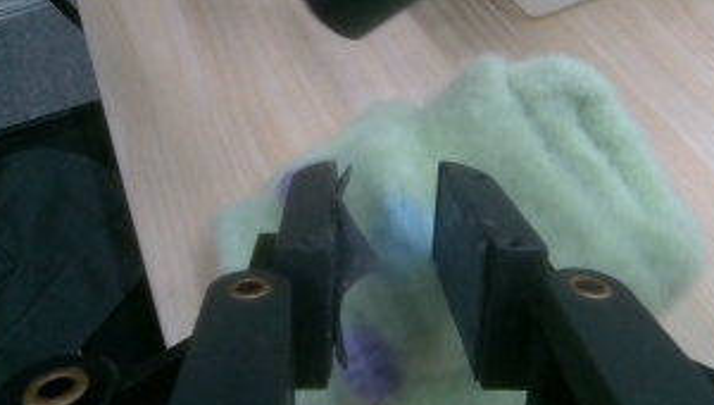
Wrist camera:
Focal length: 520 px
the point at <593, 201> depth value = 95 millimeters.
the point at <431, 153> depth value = 107 millimeters.
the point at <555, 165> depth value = 97 millimeters.
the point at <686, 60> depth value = 209 millimeters.
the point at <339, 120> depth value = 193 millimeters.
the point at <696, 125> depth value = 194 millimeters.
